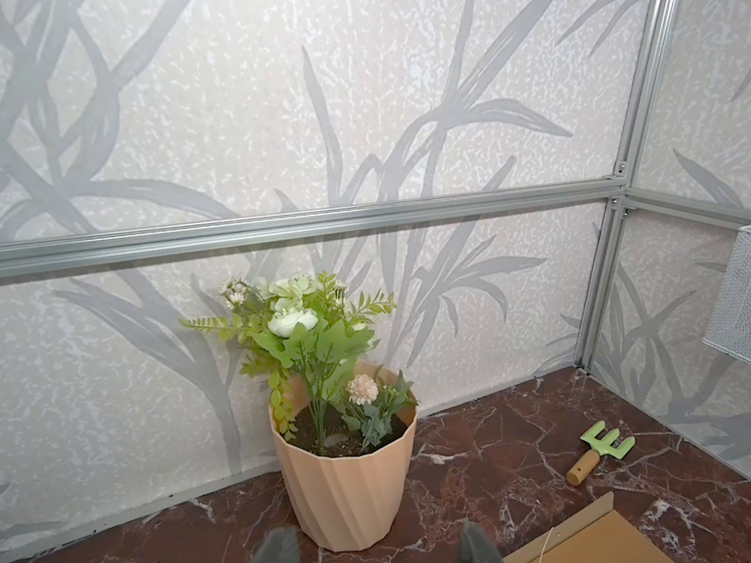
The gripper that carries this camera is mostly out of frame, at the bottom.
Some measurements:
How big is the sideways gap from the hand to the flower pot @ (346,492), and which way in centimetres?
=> 3.4 centimeters left
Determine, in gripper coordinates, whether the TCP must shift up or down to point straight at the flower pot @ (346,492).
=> down
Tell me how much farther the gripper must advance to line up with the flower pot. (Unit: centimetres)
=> 29.9 centimeters
